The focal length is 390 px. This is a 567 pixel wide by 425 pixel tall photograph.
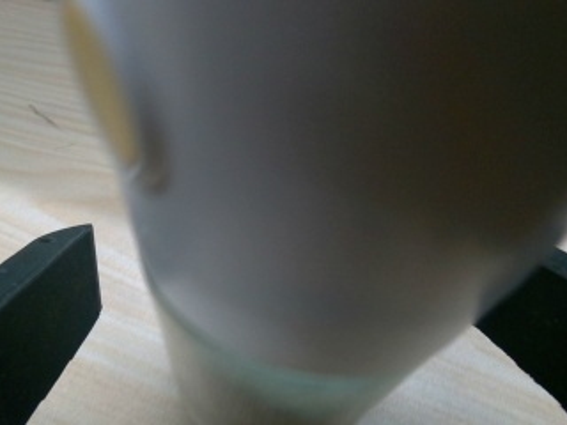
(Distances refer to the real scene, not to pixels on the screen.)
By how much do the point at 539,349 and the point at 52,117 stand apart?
259mm

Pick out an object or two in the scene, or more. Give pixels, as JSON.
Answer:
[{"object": "container", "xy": [332, 177]}]

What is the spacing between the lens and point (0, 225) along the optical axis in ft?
0.57

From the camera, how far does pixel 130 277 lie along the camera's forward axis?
0.17 m

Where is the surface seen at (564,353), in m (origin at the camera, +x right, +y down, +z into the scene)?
(0.052, 0.026, 0.076)

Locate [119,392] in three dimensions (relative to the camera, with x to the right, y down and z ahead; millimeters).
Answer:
(-61, 67, 137)

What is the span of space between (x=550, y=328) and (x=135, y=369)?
5.18 inches

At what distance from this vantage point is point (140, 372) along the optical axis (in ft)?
0.47

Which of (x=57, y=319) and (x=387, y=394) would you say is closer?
(x=57, y=319)

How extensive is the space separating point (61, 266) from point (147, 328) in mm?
93

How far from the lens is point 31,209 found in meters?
0.18

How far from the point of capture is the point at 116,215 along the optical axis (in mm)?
188

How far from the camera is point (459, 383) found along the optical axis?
158mm

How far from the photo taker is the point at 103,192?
0.20 metres

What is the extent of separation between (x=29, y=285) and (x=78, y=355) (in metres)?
0.10

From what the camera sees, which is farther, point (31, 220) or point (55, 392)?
point (31, 220)

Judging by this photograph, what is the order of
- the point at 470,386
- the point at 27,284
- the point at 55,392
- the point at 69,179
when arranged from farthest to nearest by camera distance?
the point at 69,179, the point at 470,386, the point at 55,392, the point at 27,284

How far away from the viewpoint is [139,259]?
0.569ft
